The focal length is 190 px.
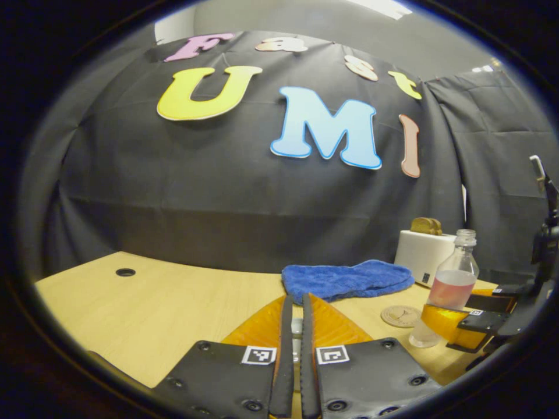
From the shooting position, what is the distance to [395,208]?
0.580 m

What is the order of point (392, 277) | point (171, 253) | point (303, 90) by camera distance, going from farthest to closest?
1. point (303, 90)
2. point (171, 253)
3. point (392, 277)

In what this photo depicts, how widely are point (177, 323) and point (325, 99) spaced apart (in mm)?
832

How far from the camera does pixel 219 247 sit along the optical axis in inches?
20.09

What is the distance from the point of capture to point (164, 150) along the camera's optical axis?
19.15 inches

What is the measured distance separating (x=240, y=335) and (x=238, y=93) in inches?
27.61

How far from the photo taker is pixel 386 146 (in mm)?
585

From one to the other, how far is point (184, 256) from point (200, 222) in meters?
0.134

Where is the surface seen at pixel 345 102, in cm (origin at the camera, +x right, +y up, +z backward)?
(24.3, 47.5, -57.4)

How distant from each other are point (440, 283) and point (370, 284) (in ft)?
0.864

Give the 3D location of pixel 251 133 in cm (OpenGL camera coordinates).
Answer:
(-8.9, 26.6, -52.9)

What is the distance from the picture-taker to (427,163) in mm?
615

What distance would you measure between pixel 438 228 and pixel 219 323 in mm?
638

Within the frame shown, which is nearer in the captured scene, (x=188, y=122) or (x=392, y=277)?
(x=392, y=277)

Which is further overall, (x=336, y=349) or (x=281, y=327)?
(x=281, y=327)

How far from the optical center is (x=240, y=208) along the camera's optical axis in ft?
1.698

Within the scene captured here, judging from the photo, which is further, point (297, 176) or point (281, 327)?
point (297, 176)

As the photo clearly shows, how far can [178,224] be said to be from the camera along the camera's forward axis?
0.494 metres

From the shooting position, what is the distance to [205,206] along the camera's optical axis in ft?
1.656

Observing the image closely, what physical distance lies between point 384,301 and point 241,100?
791 mm

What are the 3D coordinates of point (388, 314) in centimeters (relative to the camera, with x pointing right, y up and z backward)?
(21.1, -23.7, -26.6)

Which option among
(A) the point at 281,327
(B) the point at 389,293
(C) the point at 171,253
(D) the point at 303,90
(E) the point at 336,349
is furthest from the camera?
(D) the point at 303,90

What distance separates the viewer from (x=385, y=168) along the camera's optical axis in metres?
0.580
